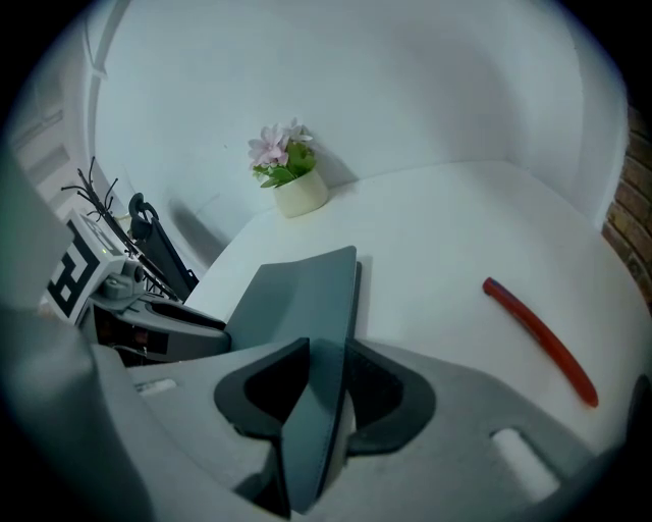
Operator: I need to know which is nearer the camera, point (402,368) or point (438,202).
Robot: point (402,368)
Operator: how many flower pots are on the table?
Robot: just one
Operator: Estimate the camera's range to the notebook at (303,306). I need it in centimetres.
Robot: ~14.4 centimetres
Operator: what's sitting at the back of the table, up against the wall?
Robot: a potted plant with pink flowers
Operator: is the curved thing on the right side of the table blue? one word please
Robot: no
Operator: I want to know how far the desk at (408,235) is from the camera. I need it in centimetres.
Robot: ~18.0 centimetres
